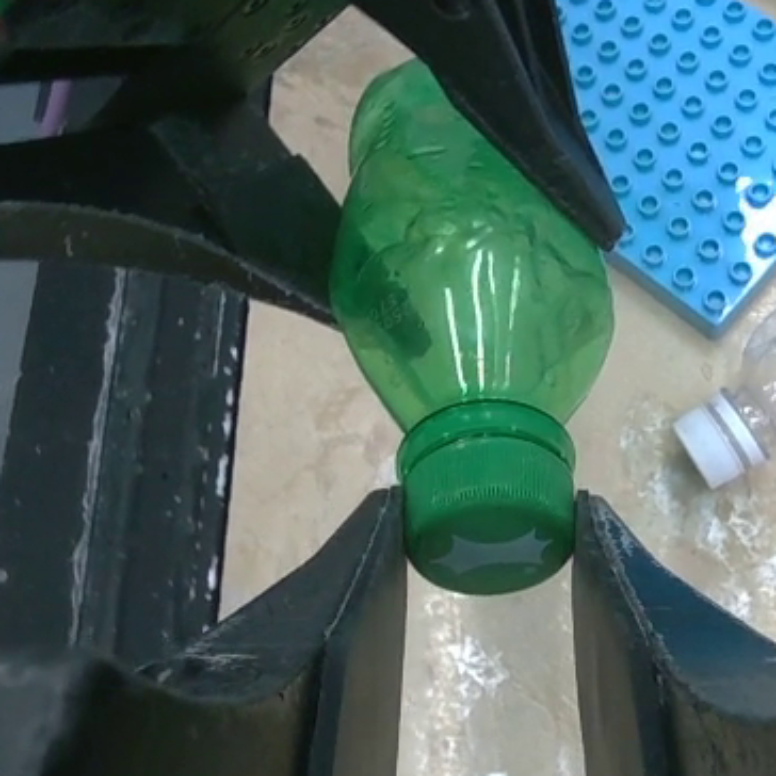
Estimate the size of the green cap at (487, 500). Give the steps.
Real span ~ 3.3 cm
Edge pixels: (484, 403), (490, 593)
Apparent span = sqrt((490 - 484)**2 + (593 - 403)**2) = 190 px
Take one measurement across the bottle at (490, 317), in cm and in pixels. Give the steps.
Real span ~ 5.4 cm
Edge pixels: (357, 358), (606, 282)
Apparent span = sqrt((606 - 357)**2 + (358 - 282)**2) = 260 px
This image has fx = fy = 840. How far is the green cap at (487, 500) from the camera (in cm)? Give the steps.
Distance from the camera = focal length * real span / apparent span = 840 * 3.3 / 190 = 14.6 cm
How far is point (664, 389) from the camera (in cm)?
35.1
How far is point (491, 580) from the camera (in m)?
0.14
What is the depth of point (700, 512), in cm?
33.6
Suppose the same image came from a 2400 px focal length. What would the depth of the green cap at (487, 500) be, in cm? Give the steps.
Distance from the camera = focal length * real span / apparent span = 2400 * 3.3 / 190 = 41.7 cm
